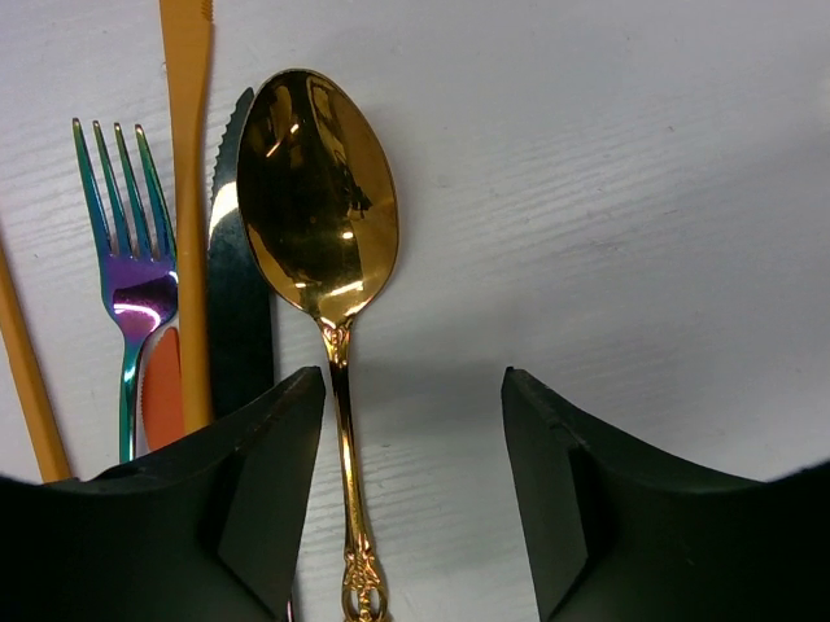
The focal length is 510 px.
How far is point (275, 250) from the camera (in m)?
0.140
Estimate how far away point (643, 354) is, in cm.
15.6
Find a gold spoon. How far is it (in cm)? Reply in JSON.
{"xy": [315, 188], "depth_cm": 13.3}
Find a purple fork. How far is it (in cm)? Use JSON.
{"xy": [139, 281], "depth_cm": 15.0}
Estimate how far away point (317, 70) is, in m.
0.143
